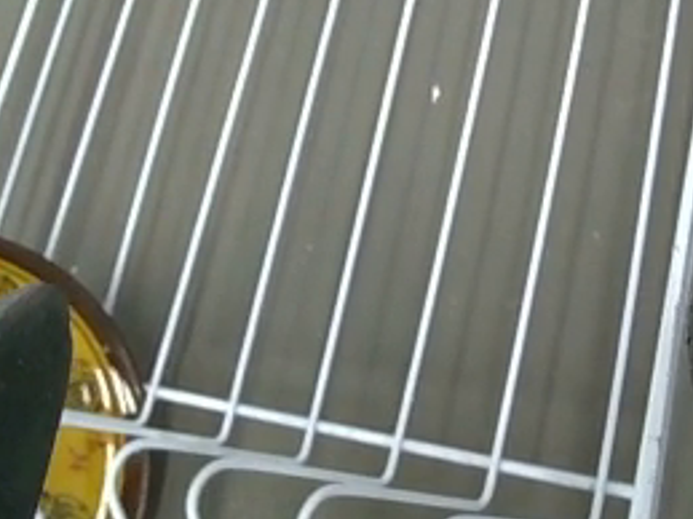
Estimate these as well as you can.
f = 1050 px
Question: Given 200mm, is the spot at column 448, row 413 nearer the camera than that? True or false?
Answer: false

Question: i need the depth for the spot at column 523, row 295
(Unit: mm) Digits only.
Answer: 336

Question: How much distance separates the camera from the spot at column 507, row 153? (Unit: mm) Digits only.
Answer: 350

Question: If you measured straight from the spot at column 448, row 413 to the spot at column 528, row 325 with a ruler, what would you get? (Unit: mm) Digits only.
Answer: 38

